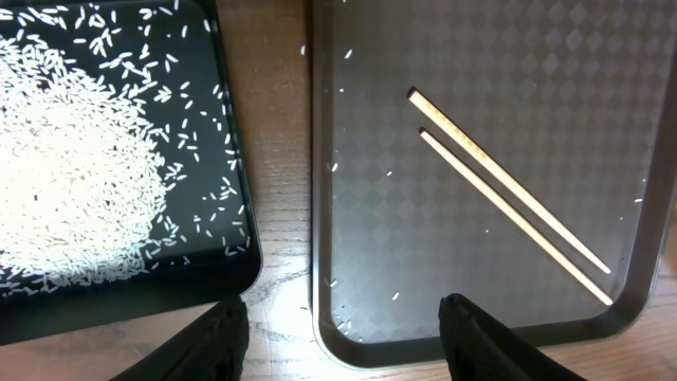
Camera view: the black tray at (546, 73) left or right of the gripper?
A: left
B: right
B
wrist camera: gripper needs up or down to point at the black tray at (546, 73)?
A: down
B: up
B
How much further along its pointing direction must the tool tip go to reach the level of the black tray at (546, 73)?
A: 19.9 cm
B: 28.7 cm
A
